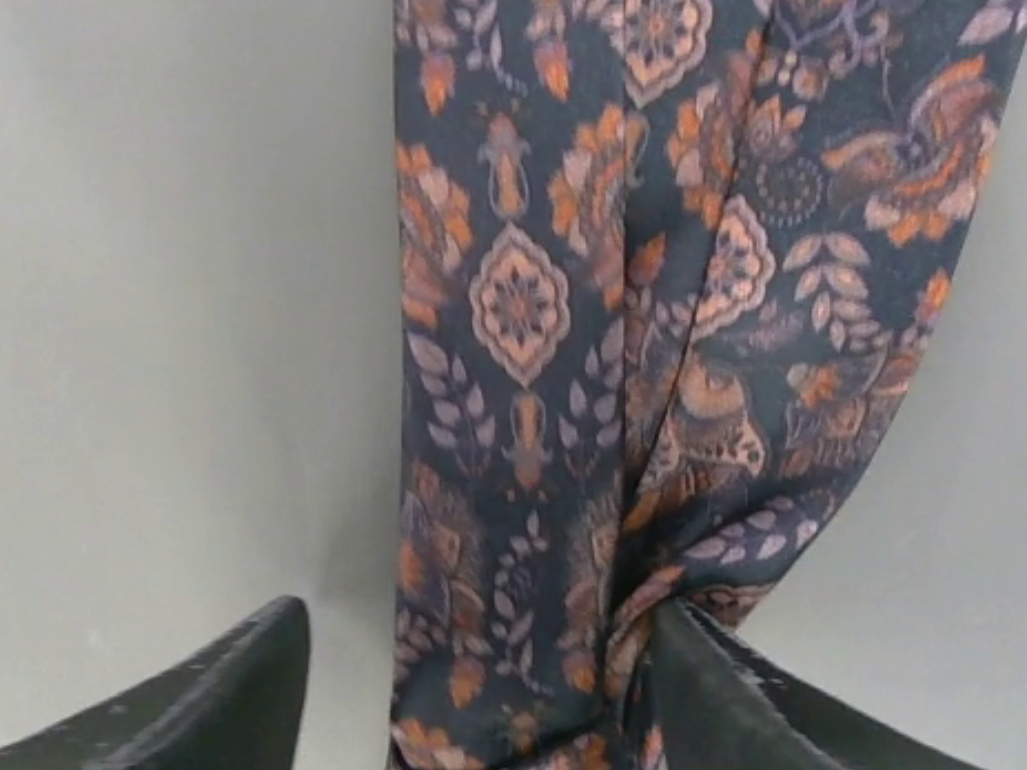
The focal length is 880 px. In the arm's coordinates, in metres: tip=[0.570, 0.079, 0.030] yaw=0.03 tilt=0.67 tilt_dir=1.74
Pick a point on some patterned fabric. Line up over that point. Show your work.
Patterned fabric: at (693, 158)
Spot straight below the gripper: (483, 596)
Error right in the picture ≈ 0.032 m
Error up in the picture ≈ 0.071 m
Picture right, in the arm's axes = (cos(yaw), sin(yaw)) = (cos(0.03), sin(0.03)) = (1.000, 0.030)
Picture up, in the arm's axes = (-sin(yaw), cos(yaw)) = (-0.030, 1.000)
Move = error right · picture right + error up · picture up = 0.032 · (1.000, 0.030) + 0.071 · (-0.030, 1.000) = (0.030, 0.072) m
Target = tip + move = (0.570, 0.079) + (0.030, 0.072) = (0.600, 0.151) m
Length of the move = √(0.030² + 0.072²) = 0.078 m
Lined up before the move (within 0.02 m)? 0.078 ≥ 0.02, so no
